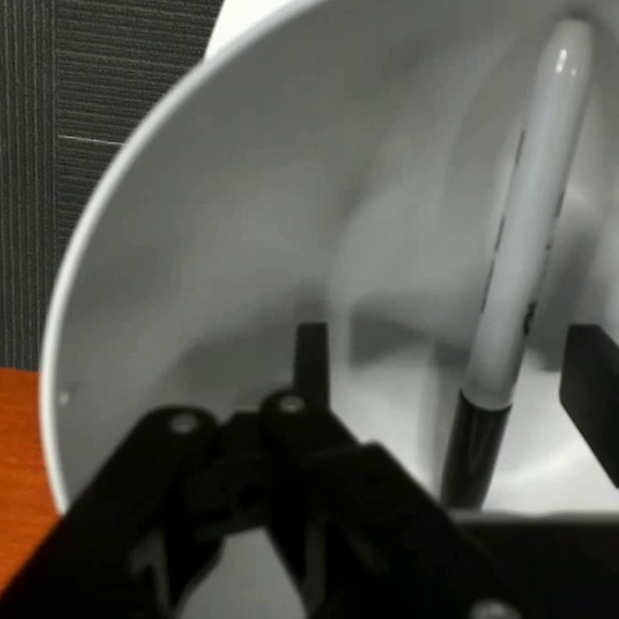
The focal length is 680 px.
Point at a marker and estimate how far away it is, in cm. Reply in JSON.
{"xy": [563, 64], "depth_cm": 12.8}
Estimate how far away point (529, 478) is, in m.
0.19
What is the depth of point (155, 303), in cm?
14.0
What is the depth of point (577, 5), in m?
0.12
